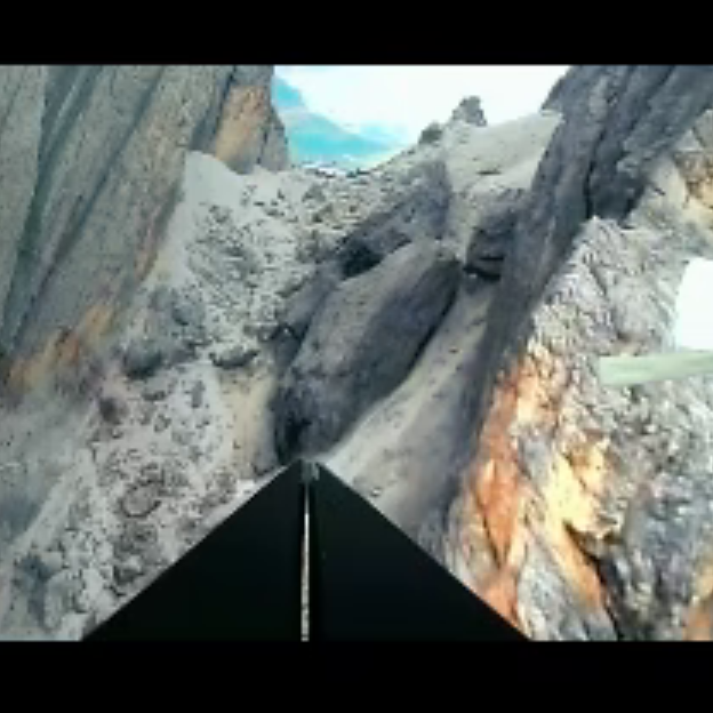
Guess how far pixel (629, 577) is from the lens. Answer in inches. ~13.0 in
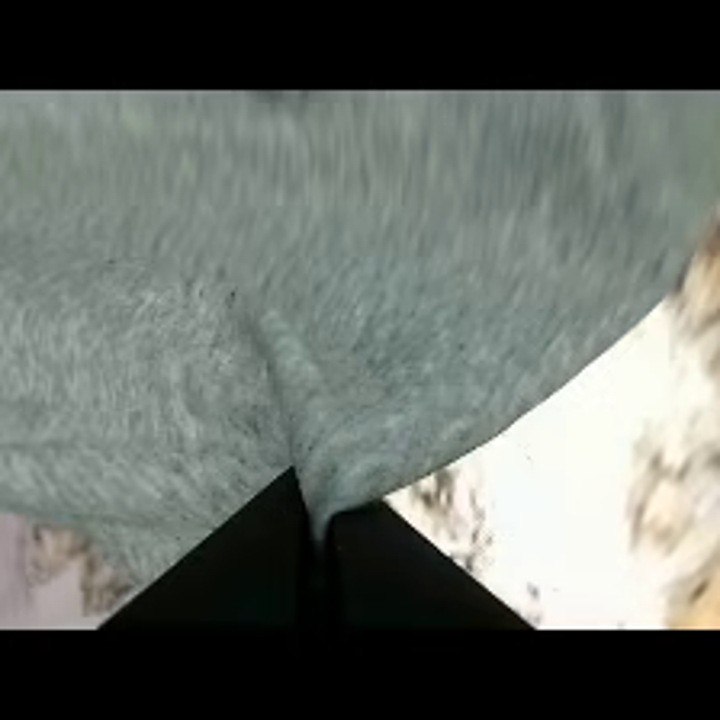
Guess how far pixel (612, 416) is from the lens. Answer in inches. ~8.2 in
